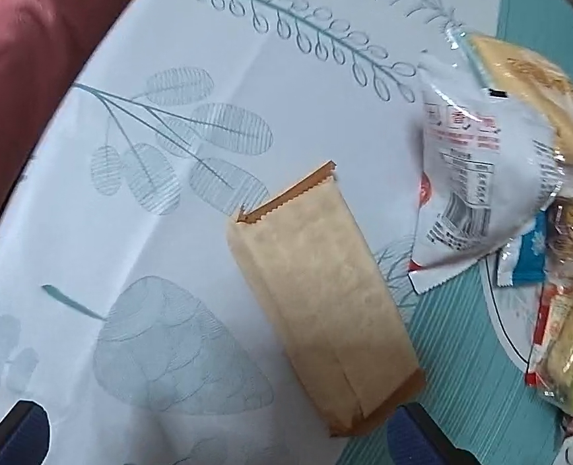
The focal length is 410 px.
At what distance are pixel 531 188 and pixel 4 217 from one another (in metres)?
0.239

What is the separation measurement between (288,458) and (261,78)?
19.5 centimetres

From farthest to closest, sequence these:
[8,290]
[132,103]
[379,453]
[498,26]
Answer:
[498,26] → [379,453] → [132,103] → [8,290]

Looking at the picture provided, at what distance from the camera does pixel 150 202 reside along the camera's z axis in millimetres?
177

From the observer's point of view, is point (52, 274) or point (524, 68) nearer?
point (52, 274)

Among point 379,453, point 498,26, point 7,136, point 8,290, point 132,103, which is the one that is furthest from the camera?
point 7,136

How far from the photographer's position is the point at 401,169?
0.723ft

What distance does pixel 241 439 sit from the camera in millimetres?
180

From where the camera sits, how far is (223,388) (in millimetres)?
179

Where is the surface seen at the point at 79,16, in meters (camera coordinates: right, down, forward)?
(-0.209, -0.247, 0.358)

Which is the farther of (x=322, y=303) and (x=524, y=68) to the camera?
(x=524, y=68)

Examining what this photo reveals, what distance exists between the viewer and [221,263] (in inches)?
7.25

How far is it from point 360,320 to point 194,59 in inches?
5.97

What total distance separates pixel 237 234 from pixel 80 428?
4.61 inches

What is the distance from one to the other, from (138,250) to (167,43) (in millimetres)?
107

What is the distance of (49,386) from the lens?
153 millimetres

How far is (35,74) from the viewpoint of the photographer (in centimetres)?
34.4

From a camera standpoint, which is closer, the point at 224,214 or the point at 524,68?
the point at 224,214

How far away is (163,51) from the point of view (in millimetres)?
185

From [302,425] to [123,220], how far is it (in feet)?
0.438

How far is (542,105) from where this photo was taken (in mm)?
216

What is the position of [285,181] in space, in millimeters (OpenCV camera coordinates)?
(0, -25, 197)

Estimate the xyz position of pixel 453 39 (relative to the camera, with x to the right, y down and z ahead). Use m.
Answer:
(0.122, -0.138, 0.248)
